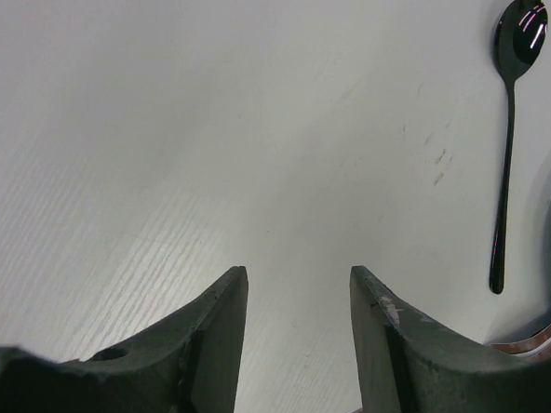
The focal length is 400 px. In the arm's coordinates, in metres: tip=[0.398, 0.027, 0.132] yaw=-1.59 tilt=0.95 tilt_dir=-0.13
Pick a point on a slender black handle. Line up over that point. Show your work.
Slender black handle: pixel (498, 246)
Where the gripper would land: (272, 262)
Offset right in the picture ≈ 0.164 m
Offset up in the picture ≈ 0.009 m
Picture right, in the arm's axes = (cos(yaw), sin(yaw)) = (cos(-1.59), sin(-1.59)) = (-0.019, -1.000)
Picture up, in the arm's axes = (-sin(yaw), cos(yaw)) = (1.000, -0.019)
Move = offset right × picture right + offset up × picture up = 0.164 × (-0.019, -1.000) + 0.009 × (1.000, -0.019) = (0.006, -0.164) m
New position = tip + move = (0.398, 0.027) + (0.006, -0.164) = (0.404, -0.137) m
Length of the move = √(0.006² + (-0.164)²) = 0.164 m
Already lined up (within 0.02 m)? 0.164 ≥ 0.02, so no
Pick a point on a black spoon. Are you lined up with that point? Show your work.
Black spoon: pixel (519, 34)
Where the gripper would land: (272, 262)
Offset right in the picture ≈ 0.171 m
Offset up in the picture ≈ 0.157 m
Picture right, in the arm's axes = (cos(yaw), sin(yaw)) = (cos(-1.59), sin(-1.59)) = (-0.019, -1.000)
Picture up, in the arm's axes = (-sin(yaw), cos(yaw)) = (1.000, -0.019)
Move = offset right × picture right + offset up × picture up = 0.171 × (-0.019, -1.000) + 0.157 × (1.000, -0.019) = (0.154, -0.174) m
New position = tip + move = (0.398, 0.027) + (0.154, -0.174) = (0.552, -0.147) m
Length of the move = √(0.154² + (-0.174)²) = 0.232 m
Lined up (within 0.02 m)? 0.232 ≥ 0.02, so no
